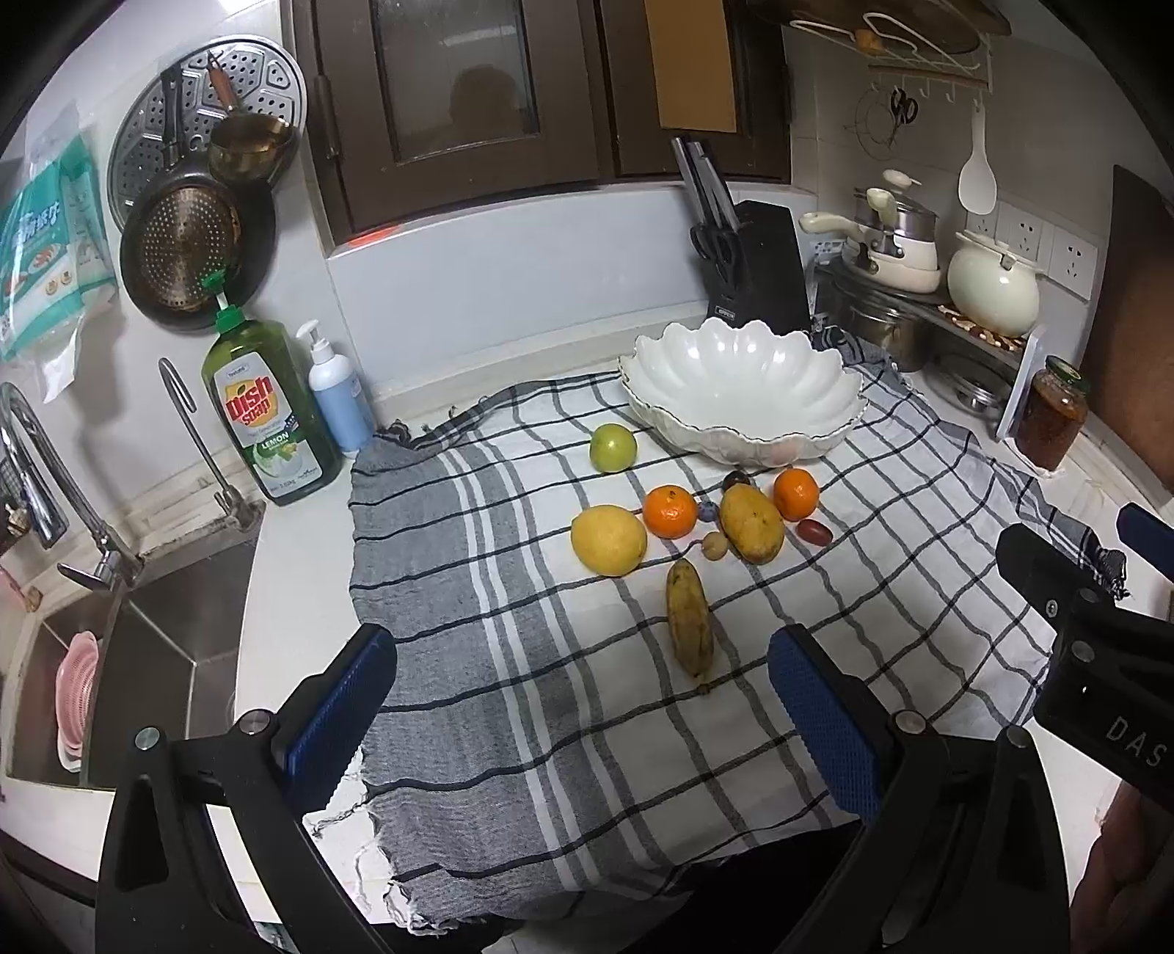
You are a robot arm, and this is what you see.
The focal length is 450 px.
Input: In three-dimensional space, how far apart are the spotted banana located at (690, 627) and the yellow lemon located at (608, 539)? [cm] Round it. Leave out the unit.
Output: 9
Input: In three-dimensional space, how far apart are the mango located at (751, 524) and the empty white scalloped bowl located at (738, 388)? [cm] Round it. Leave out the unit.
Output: 27
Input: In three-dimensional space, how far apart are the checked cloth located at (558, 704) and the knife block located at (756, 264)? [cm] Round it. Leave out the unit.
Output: 56
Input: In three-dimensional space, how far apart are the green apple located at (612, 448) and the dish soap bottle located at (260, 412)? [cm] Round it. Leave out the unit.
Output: 39
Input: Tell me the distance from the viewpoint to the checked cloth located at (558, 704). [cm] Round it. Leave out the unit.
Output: 29
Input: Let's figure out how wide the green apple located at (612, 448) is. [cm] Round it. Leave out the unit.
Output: 5
